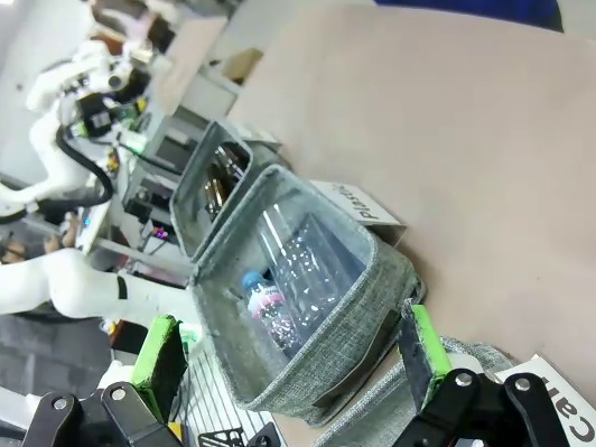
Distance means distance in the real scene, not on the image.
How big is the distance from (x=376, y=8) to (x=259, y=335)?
0.588m

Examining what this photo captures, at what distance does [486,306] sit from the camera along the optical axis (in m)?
0.352

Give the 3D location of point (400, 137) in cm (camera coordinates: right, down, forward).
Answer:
(13.5, -11.3, 51.9)

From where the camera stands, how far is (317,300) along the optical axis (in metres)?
0.524

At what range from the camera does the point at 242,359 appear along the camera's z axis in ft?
1.597

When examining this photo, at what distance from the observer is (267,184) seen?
23.26 inches

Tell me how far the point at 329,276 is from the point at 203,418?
1.874 ft

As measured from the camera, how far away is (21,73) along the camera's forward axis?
4.113 m

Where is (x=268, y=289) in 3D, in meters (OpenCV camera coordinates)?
(-0.043, 0.098, 0.598)

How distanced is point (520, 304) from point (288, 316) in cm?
31.6

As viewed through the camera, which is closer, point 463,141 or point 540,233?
point 540,233

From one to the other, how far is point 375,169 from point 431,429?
0.470 meters

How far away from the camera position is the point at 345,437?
344 millimetres

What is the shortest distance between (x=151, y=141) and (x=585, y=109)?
208.6 cm

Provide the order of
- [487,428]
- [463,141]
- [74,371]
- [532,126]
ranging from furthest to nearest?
1. [74,371]
2. [463,141]
3. [532,126]
4. [487,428]

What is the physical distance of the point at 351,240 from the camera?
50.8 cm

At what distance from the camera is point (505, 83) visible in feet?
1.352

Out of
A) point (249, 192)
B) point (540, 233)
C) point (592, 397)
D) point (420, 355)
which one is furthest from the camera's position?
point (249, 192)

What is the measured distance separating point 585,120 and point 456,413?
36.7cm

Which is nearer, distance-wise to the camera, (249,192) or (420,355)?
(420,355)

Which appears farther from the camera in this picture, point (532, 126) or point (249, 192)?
point (249, 192)

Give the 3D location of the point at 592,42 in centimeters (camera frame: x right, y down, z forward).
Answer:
(31.9, -19.4, 32.8)

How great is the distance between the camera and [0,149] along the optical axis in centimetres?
424.6
